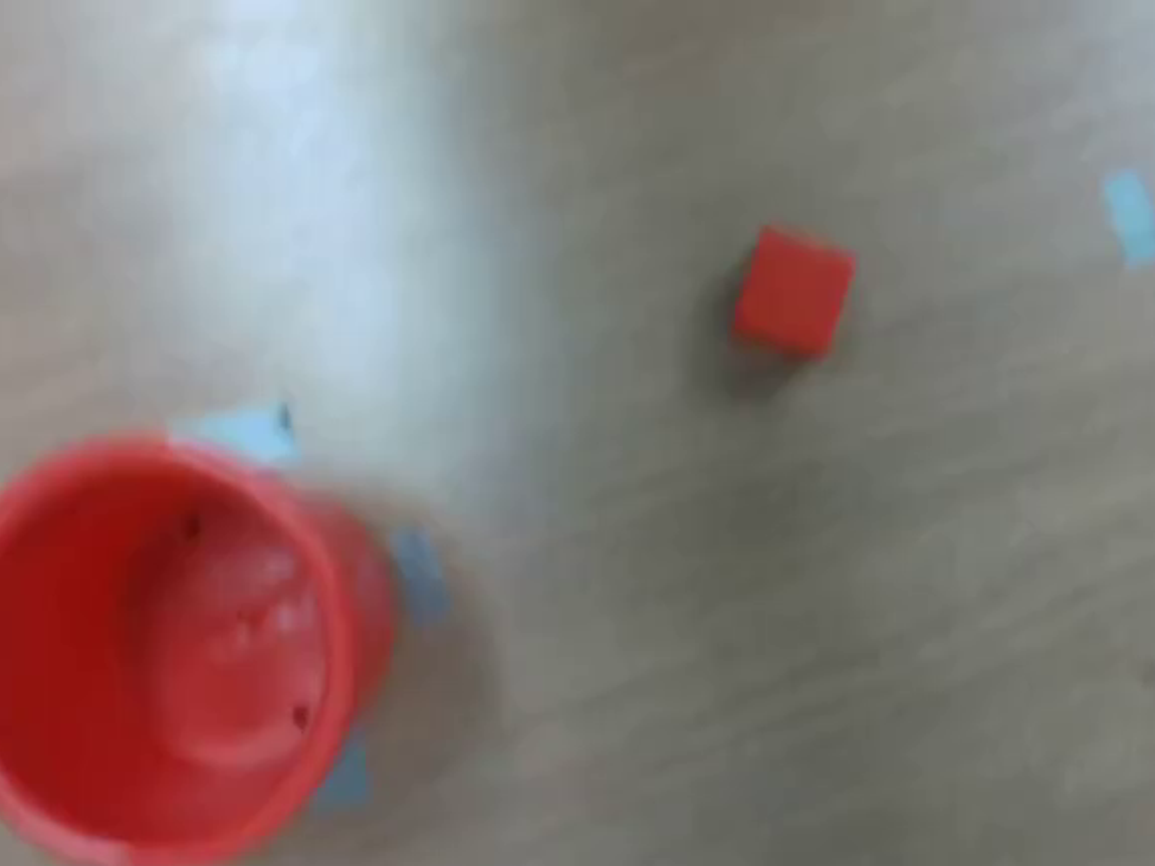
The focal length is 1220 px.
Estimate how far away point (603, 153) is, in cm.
34.0
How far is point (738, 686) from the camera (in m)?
0.342
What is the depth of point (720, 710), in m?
0.342
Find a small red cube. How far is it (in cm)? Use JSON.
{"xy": [798, 276], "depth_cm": 31.2}
